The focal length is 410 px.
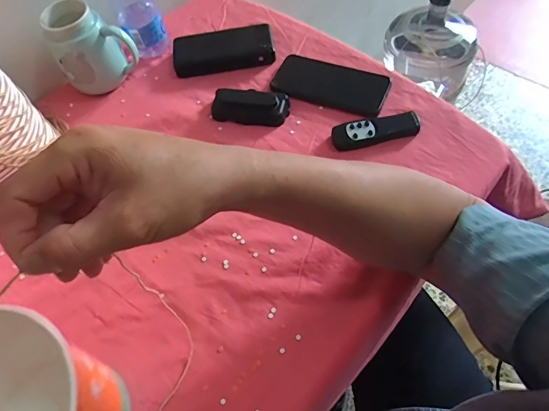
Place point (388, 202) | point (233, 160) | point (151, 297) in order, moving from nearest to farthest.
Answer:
point (233, 160)
point (388, 202)
point (151, 297)

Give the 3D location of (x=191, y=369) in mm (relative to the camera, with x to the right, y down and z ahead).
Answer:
(-85, 168, 420)

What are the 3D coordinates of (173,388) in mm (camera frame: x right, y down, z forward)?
(-102, 185, 416)

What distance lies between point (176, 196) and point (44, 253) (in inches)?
2.97

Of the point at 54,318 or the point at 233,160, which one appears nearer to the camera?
the point at 233,160

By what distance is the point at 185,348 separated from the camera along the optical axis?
433mm

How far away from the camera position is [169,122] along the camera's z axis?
0.596 meters

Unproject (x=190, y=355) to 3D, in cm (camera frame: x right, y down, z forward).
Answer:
(-8.7, 15.6, 42.8)

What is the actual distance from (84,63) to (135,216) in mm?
461

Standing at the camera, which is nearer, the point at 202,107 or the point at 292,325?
the point at 292,325

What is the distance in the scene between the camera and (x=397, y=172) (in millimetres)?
360

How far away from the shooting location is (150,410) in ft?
1.337

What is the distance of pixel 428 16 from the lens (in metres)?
1.202

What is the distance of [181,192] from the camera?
0.236 m

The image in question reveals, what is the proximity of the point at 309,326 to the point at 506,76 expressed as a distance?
167.0 centimetres

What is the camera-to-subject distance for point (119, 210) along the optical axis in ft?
0.731

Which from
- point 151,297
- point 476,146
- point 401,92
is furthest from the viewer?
point 401,92

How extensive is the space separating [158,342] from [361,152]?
0.330 metres

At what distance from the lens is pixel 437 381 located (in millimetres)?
679

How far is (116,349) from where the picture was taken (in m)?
0.440

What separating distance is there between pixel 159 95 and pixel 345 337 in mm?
437

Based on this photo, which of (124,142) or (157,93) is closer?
(124,142)
